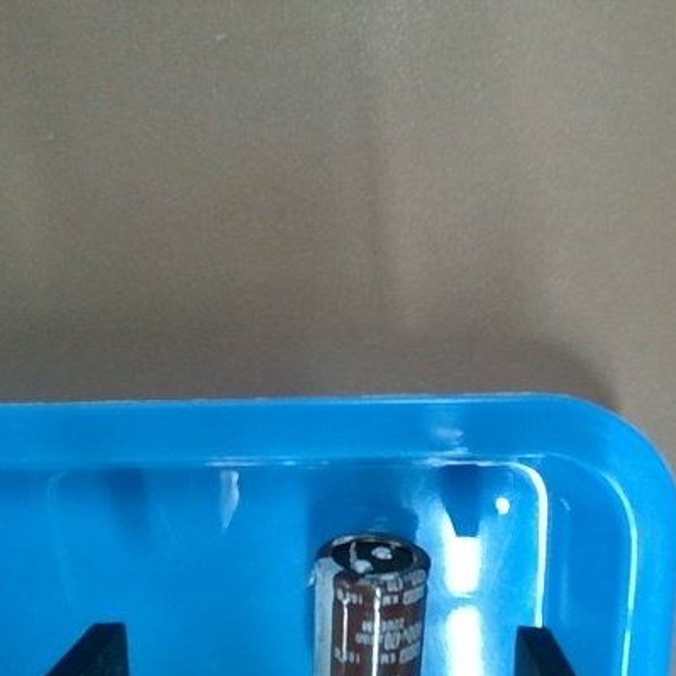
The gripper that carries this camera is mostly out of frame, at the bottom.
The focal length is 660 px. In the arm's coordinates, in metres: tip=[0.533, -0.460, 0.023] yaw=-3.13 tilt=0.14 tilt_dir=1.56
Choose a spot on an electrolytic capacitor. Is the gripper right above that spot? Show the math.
Electrolytic capacitor: at (366, 634)
Going straight down, the gripper lands at: (321, 661)
Error right in the picture ≈ 0.011 m
Error up in the picture ≈ 0.009 m
Picture right, in the arm's axes = (cos(yaw), sin(yaw)) = (cos(-3.13), sin(-3.13)) = (-1.000, -0.012)
Picture up, in the arm's axes = (-sin(yaw), cos(yaw)) = (0.012, -1.000)
Move = error right × picture right + error up × picture up = 0.011 × (-1.000, -0.012) + 0.009 × (0.012, -1.000) = (-0.011, -0.009) m
New position = tip + move = (0.533, -0.460) + (-0.011, -0.009) = (0.522, -0.469) m
Length of the move = √((-0.011)² + (-0.009)²) = 0.014 m
Lined up (within 0.02 m)? 0.014 < 0.02, so yes
